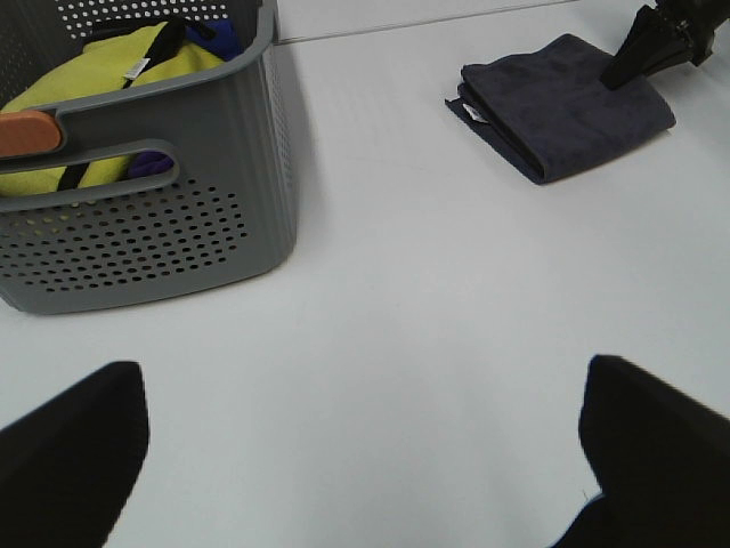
Measure the straight-line distance from the surface at 71,204 to the surface at 156,409. [mm]
143 millimeters
Depth to the towel @ 566,105, please. [mm]
522 millimeters
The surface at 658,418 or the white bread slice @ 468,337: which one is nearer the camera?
Not visible
